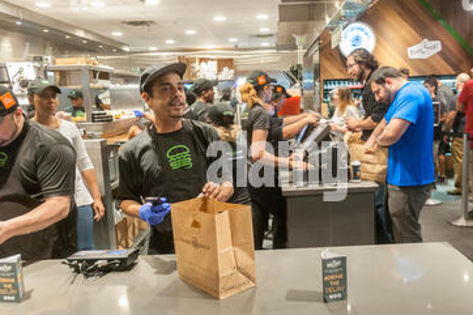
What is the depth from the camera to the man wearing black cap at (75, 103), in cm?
525.4
